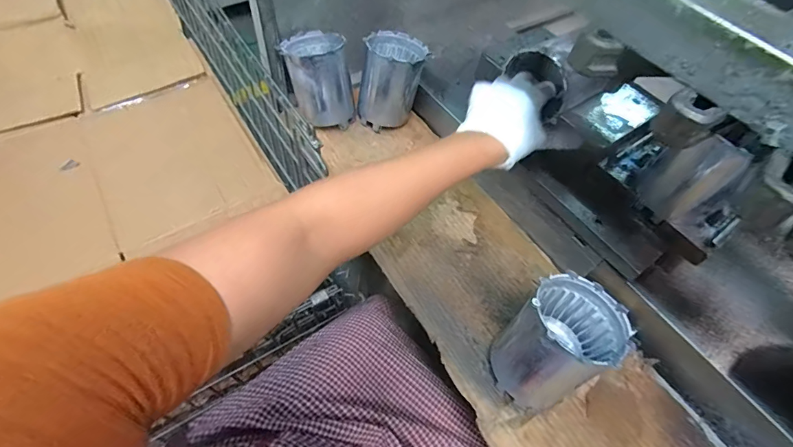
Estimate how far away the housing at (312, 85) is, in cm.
61.9
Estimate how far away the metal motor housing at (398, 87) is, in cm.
63.7
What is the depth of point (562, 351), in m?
0.366
